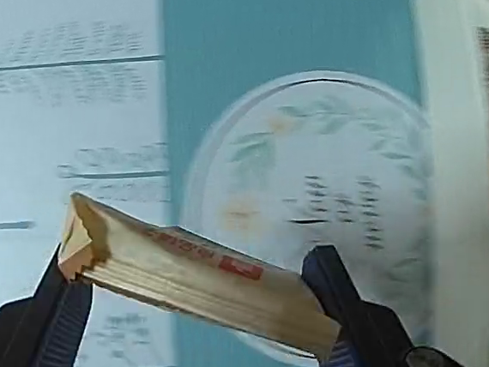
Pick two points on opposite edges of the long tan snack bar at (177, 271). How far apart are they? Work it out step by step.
True span ≈ 5.4 cm
Edge pixels: (63, 233), (333, 323)
Apparent span = √((333 - 63)² + (323 - 233)²) = 285 px
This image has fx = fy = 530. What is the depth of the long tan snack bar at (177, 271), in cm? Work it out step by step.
Depth = focal length · true span / apparent span = 530 · 5.4 / 285 = 10.0 cm
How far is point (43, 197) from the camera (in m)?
0.335
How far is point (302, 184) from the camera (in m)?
0.346
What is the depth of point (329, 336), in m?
0.088
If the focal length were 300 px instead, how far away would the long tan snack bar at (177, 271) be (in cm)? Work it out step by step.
Depth = focal length · true span / apparent span = 300 · 5.4 / 285 = 5.7 cm
